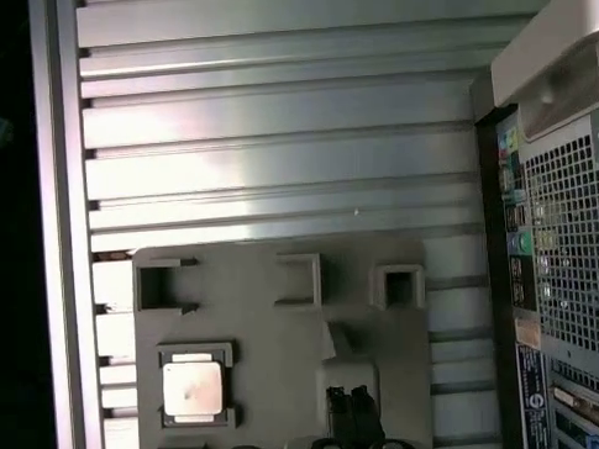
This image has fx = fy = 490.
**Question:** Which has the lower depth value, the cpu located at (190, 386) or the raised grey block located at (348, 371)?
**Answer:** Looks like the raised grey block.

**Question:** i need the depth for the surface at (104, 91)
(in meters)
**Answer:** That's 0.384m.

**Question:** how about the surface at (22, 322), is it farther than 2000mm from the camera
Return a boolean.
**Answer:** False

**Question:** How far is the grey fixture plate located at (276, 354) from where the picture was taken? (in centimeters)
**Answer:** About 36.1cm.

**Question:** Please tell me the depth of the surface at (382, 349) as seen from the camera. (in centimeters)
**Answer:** The camera is 36.0cm from the surface at (382, 349).

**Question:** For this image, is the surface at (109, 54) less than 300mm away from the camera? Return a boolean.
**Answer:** False

